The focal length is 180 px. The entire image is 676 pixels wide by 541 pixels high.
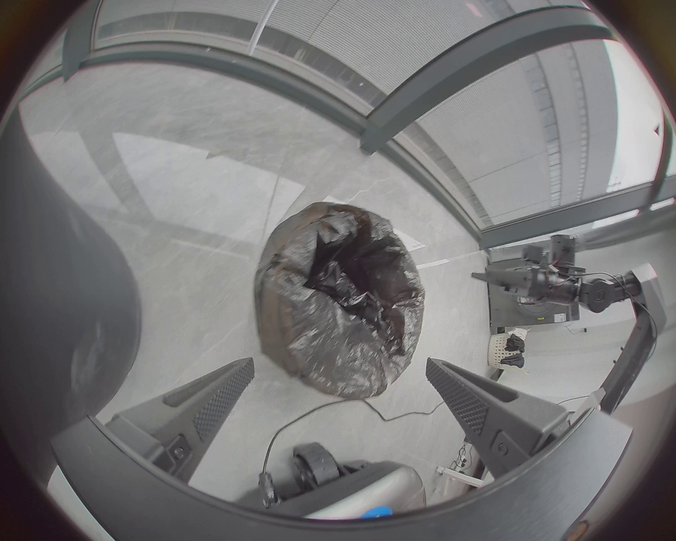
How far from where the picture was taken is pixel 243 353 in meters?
0.331

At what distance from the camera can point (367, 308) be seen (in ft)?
1.044

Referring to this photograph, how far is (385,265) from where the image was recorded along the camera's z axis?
0.291 meters

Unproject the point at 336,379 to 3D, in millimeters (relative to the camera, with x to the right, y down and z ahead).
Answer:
(-2, 121, 186)

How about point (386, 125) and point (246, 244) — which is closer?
point (246, 244)

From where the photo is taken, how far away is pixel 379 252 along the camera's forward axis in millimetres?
278

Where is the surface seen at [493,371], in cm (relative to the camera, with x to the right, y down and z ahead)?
(157.9, 101.7, 134.6)

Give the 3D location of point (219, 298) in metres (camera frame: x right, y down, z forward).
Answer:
(-0.239, 0.054, 0.325)

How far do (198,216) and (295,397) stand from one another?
1.508 ft

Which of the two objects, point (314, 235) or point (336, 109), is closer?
point (314, 235)

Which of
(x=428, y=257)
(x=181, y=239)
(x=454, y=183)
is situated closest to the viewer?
(x=181, y=239)

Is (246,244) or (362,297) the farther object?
(246,244)

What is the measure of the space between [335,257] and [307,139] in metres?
0.484

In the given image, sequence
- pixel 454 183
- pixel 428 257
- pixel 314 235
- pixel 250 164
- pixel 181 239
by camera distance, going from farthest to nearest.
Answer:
pixel 454 183, pixel 428 257, pixel 250 164, pixel 181 239, pixel 314 235

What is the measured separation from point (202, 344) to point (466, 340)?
4.281 ft

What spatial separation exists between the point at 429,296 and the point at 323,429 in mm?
654

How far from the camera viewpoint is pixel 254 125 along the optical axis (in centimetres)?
41.4

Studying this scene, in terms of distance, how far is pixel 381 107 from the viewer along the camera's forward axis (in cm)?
59.2

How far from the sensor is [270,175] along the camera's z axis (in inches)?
16.76

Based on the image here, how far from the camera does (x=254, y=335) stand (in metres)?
0.352

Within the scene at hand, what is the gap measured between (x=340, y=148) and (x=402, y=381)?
2.849 ft

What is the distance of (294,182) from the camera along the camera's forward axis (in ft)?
1.518

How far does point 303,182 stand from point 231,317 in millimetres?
391
